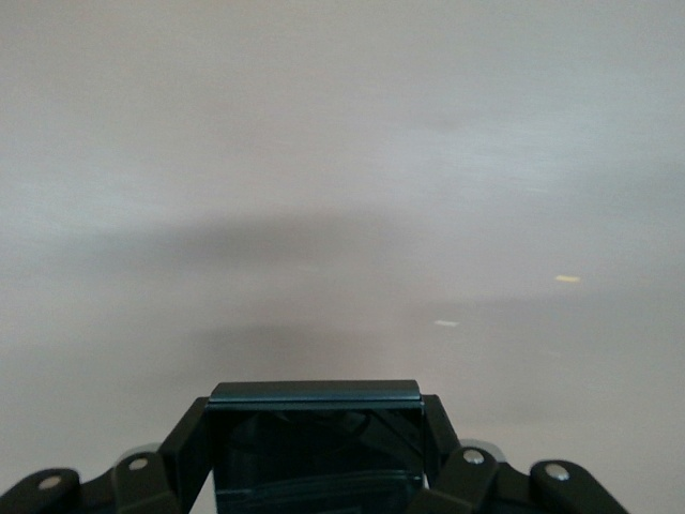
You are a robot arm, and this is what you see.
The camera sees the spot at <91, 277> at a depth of 11.0 inches.
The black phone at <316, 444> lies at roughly 5.3 inches from the camera.
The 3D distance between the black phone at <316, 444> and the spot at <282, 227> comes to 6.3 inches.
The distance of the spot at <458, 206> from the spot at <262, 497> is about 7.7 inches.
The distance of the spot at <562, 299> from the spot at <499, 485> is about 7.8 inches.
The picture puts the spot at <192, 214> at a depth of 10.7 inches.
